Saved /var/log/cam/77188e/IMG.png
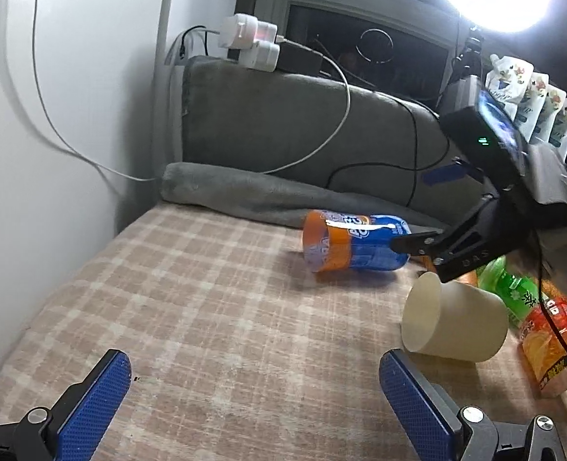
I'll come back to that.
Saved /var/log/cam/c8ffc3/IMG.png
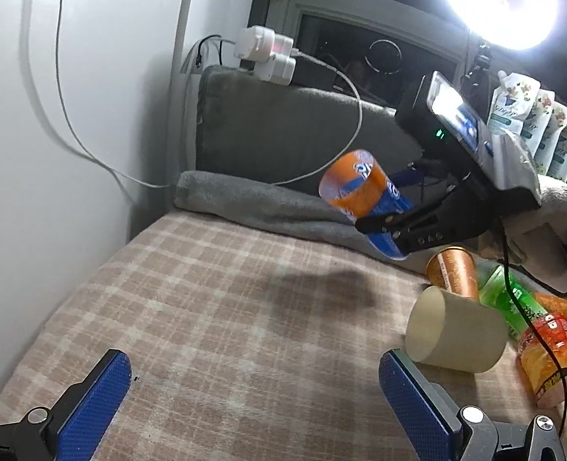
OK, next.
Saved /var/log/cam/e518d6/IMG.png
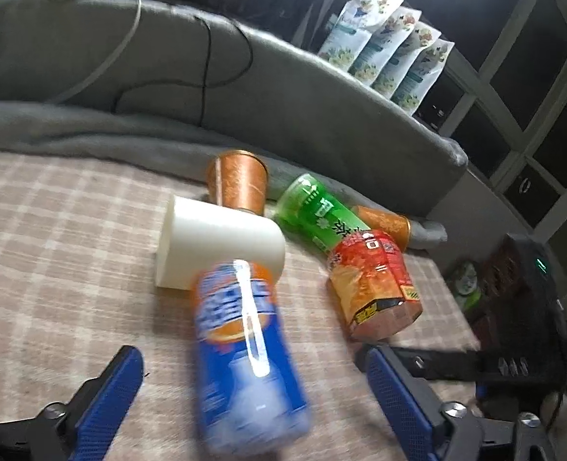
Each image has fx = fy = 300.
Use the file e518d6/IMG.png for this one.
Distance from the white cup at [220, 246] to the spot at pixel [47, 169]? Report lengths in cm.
23.8 cm.

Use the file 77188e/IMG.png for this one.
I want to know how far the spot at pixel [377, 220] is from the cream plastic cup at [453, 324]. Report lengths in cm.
14.7 cm.

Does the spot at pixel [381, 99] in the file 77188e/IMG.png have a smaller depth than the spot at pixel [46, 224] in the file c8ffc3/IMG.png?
No.

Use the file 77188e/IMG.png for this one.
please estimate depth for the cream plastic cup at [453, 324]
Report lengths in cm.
21.0 cm.

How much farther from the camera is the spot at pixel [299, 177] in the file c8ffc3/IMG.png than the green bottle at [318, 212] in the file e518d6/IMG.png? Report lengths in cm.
7.4 cm.

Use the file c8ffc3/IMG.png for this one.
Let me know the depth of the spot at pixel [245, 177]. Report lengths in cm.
44.4 cm.

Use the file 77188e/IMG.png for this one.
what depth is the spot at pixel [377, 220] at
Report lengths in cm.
32.4 cm.

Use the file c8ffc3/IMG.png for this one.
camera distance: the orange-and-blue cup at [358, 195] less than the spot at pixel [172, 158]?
Yes.

